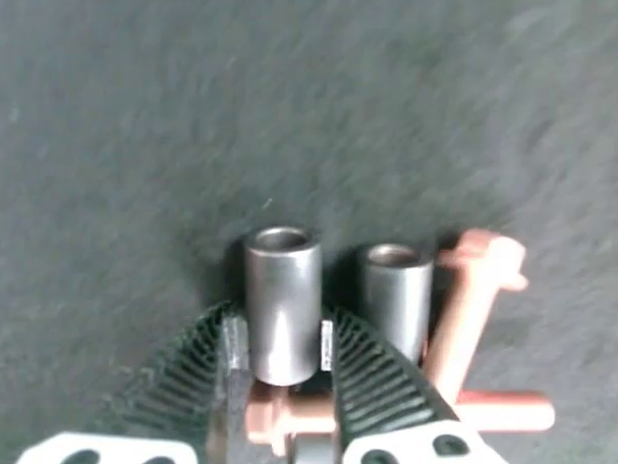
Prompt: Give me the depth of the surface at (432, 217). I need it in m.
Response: 0.137 meters

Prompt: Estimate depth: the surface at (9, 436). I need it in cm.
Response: 14.4 centimeters

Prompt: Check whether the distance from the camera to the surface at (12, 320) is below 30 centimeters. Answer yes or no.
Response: yes

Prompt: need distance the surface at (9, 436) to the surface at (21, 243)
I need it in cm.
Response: 6.5 centimeters

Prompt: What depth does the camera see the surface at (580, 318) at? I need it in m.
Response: 0.150 meters

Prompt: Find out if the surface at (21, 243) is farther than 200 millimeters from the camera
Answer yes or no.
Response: no

